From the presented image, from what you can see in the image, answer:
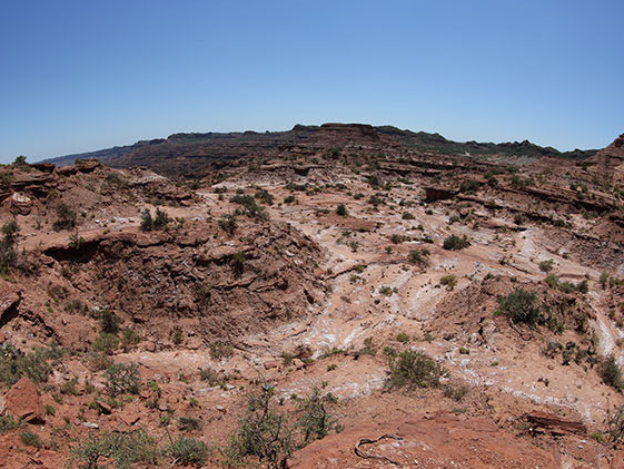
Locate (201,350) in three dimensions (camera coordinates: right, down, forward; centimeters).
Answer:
(-354, 372, 1154)

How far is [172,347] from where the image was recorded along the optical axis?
11.4 m

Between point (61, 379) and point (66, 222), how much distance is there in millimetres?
8000

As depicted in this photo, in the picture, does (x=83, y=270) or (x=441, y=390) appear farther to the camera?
(x=83, y=270)

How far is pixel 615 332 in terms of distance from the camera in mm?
11981

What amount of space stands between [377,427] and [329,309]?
7.95 metres

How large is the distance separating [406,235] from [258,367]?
635 inches

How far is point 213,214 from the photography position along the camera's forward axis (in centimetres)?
1775

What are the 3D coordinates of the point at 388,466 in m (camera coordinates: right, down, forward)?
(1.19, 3.58, 5.58)

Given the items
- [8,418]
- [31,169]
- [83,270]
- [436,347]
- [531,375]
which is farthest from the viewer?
[31,169]

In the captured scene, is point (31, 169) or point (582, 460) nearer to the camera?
point (582, 460)

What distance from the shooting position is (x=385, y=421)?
23.1 feet

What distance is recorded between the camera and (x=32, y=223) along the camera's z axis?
13.4 meters

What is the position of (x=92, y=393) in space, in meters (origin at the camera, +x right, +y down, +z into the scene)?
(-4.73, 3.43, 7.72)

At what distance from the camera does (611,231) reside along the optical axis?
74.6 feet

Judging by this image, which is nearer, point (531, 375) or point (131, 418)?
point (131, 418)

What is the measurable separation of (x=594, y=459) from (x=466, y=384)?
2.77 metres

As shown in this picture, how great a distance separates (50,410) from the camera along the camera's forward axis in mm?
6470

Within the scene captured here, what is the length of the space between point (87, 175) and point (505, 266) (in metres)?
22.0

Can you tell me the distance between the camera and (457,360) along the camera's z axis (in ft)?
32.3

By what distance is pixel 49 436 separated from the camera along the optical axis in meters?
5.94

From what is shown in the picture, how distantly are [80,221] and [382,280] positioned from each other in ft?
42.9

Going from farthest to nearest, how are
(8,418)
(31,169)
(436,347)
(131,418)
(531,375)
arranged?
(31,169) → (436,347) → (531,375) → (131,418) → (8,418)
